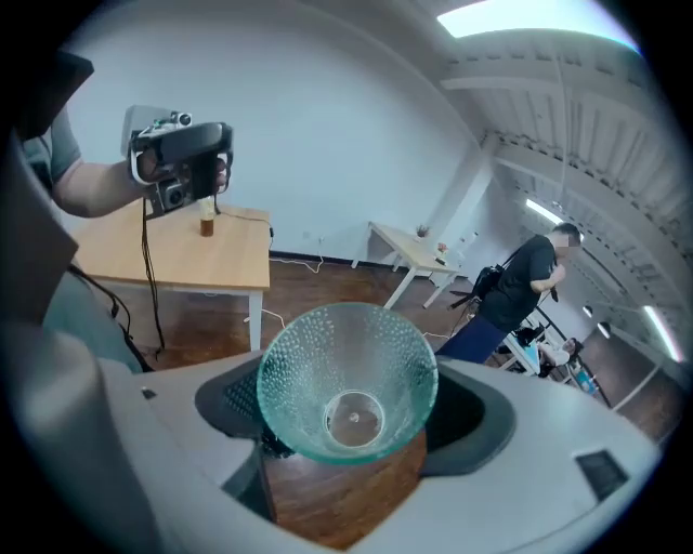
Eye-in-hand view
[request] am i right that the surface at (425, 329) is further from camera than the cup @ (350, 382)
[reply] yep
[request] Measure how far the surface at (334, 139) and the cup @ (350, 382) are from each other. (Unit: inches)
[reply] 72.3 in
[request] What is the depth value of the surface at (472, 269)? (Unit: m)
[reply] 4.109 m
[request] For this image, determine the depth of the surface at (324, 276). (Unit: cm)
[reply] 195.4 cm
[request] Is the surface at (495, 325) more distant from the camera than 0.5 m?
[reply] yep
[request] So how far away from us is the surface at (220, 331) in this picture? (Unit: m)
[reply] 0.975 m
